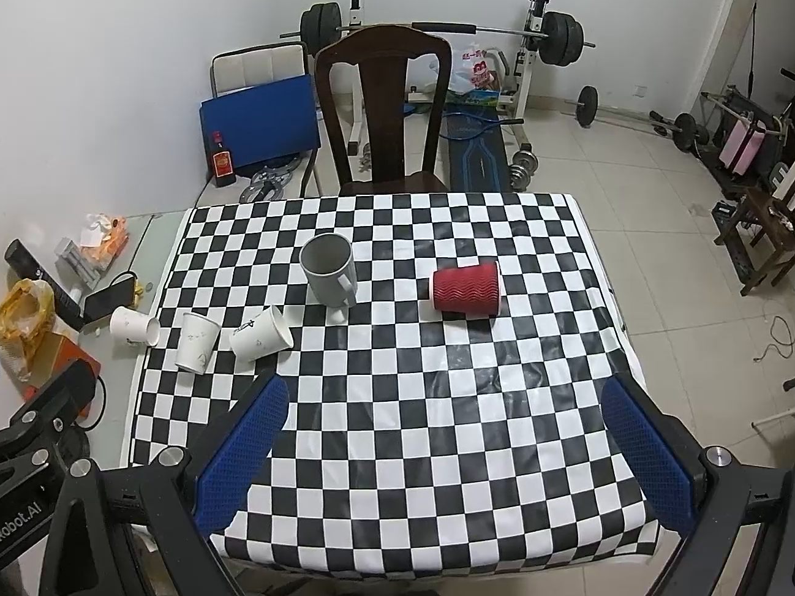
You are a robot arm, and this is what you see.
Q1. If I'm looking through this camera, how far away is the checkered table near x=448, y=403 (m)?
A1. 0.524 m

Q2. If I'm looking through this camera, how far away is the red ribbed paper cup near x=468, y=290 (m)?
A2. 0.567 m

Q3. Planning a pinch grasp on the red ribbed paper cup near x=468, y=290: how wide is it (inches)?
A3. 4.4 in

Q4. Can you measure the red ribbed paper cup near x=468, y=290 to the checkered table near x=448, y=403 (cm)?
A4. 17.1 cm

